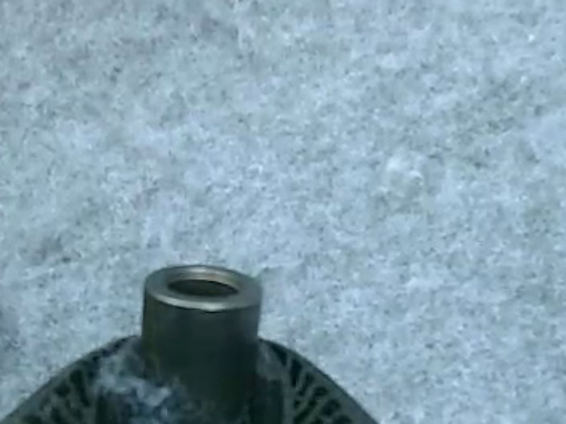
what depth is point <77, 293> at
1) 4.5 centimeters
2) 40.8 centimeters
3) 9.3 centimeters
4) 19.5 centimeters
4) 19.5 centimeters

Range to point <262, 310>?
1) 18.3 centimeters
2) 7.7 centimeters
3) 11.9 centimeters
1) 18.3 centimeters

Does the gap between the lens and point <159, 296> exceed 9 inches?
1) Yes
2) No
2) No

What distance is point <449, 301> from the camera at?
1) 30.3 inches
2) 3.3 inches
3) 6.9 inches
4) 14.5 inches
3) 6.9 inches

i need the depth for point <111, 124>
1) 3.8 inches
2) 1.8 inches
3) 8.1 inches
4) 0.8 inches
3) 8.1 inches

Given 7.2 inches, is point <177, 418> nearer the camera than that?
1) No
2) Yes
2) Yes

